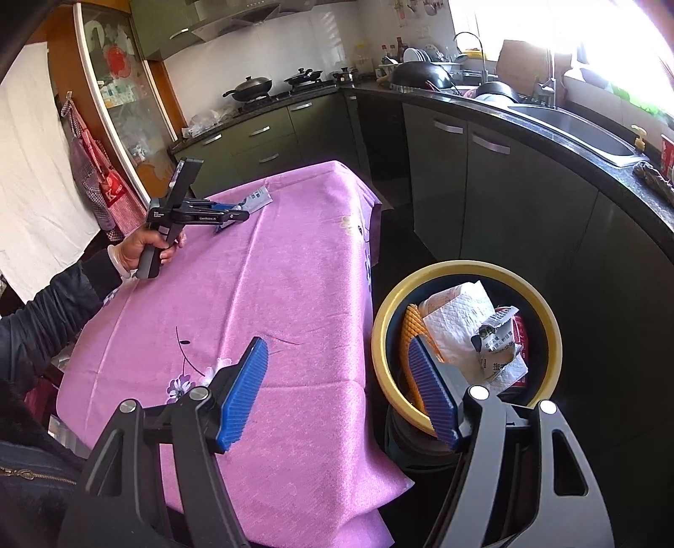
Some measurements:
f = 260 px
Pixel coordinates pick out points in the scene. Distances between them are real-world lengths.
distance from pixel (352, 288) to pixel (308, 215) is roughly 17.3 centimeters
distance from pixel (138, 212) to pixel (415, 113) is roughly 143.1 centimeters
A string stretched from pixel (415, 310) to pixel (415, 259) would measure 92.9 centimeters.
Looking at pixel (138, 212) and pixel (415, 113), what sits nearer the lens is pixel (415, 113).
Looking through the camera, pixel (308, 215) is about 39.8 centimeters away.
